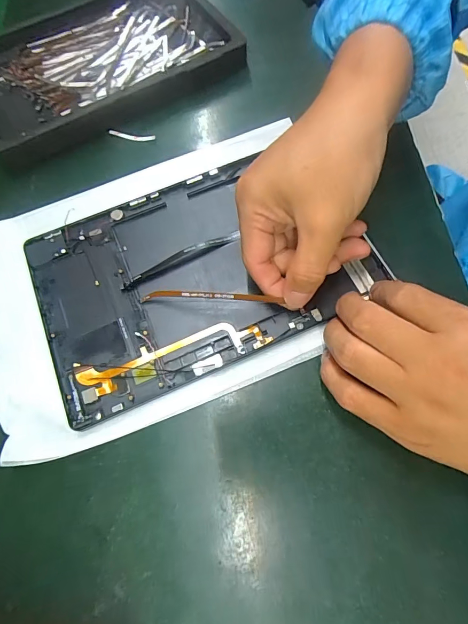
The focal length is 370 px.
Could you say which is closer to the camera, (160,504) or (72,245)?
(160,504)

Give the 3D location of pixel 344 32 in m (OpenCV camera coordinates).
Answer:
(0.065, -0.163, 0.217)

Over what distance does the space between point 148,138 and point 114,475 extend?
274 mm

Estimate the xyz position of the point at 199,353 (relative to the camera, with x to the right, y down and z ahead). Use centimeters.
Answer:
(-2.4, 2.8, 25.2)

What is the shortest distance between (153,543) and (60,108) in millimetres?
351

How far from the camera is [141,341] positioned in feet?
0.838

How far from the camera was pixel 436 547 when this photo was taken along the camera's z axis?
0.685 ft

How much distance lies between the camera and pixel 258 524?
216 mm

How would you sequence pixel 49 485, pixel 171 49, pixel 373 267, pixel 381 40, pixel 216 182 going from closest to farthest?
pixel 381 40
pixel 49 485
pixel 373 267
pixel 216 182
pixel 171 49

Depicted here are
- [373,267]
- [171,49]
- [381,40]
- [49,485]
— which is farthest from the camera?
[171,49]

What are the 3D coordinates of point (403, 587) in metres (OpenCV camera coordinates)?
(0.091, 0.149, 0.201)

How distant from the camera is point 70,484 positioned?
0.752 feet

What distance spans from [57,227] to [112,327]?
0.324 ft

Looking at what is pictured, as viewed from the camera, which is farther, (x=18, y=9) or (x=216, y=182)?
(x=18, y=9)

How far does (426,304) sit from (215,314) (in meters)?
0.132

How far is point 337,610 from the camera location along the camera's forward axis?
19.8 cm

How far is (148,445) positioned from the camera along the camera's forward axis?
233mm

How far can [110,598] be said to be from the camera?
20.6cm

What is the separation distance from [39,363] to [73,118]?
210 millimetres

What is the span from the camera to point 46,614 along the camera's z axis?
0.683 ft

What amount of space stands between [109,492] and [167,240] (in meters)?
0.177

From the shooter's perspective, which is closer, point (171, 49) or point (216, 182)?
point (216, 182)

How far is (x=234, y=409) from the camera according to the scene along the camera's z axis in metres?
0.239
